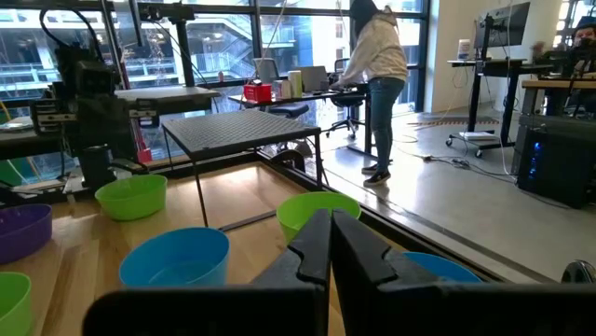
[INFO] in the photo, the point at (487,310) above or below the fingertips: below
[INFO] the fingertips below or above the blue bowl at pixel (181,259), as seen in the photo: above
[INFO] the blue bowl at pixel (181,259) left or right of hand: left
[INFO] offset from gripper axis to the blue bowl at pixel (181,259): left: 17 cm, then down: 19 cm
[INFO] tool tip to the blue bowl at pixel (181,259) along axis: 23 cm
